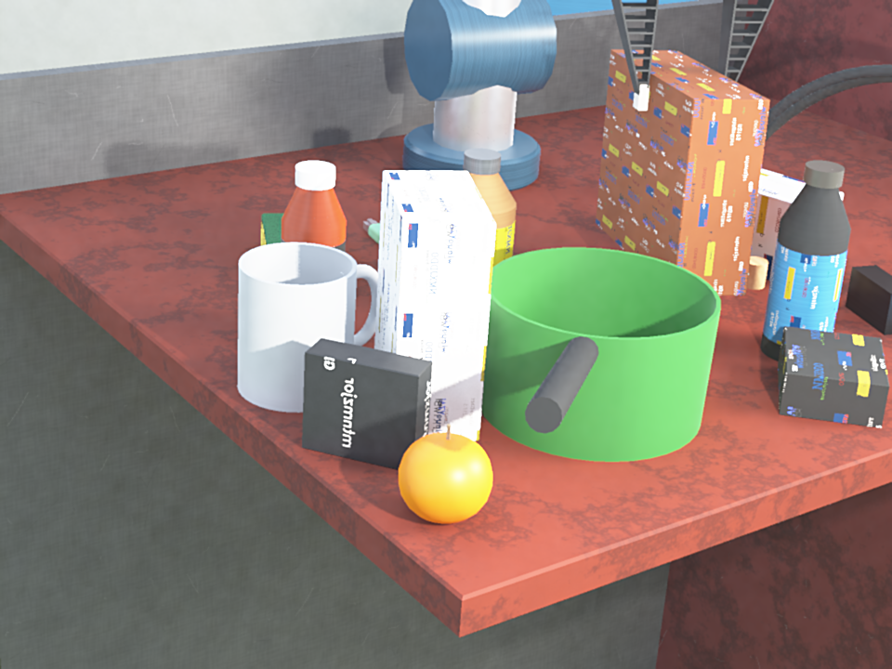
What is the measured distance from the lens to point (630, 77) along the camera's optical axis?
137.2 cm

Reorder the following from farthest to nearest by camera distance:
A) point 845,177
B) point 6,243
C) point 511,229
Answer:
point 845,177 > point 6,243 > point 511,229

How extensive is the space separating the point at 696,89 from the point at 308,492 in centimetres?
44.8

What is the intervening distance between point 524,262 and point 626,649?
4.245 ft

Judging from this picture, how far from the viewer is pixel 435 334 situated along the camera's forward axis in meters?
1.10

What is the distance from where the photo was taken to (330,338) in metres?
1.16

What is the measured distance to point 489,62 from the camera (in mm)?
1587

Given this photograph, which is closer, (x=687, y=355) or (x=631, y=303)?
(x=687, y=355)

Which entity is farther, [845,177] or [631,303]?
[845,177]

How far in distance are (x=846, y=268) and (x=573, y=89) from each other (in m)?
0.53

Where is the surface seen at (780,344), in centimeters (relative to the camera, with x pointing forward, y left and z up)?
(129.5, -26.8, -0.8)

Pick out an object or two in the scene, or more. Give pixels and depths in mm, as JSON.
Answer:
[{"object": "mug", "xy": [294, 316], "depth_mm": 1137}]

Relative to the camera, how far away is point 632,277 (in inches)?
48.90

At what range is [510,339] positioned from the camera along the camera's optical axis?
1124mm

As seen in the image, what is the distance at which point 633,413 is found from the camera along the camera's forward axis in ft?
3.66

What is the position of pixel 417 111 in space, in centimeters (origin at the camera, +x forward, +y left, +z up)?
(179.6, 3.1, 24.8)

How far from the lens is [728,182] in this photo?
4.124 ft

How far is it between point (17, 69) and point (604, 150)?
3.14 meters
